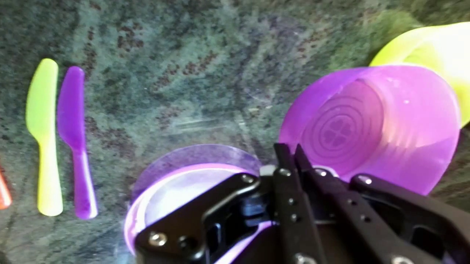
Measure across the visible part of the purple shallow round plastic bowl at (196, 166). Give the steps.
Actual size ~ 14.3 cm
Edges: (124, 220), (235, 148)
Size in pixels = sqrt((235 - 124)**2 + (220 - 148)**2) = 132 px
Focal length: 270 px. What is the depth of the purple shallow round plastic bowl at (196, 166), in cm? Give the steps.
Depth = focal length * actual size / size in pixels = 270 * 14.3 / 132 = 29.2 cm
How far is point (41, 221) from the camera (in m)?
0.302
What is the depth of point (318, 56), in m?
0.259
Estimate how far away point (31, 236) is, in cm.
30.9
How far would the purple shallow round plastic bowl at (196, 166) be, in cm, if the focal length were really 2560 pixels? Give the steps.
Depth = focal length * actual size / size in pixels = 2560 * 14.3 / 132 = 277.3 cm
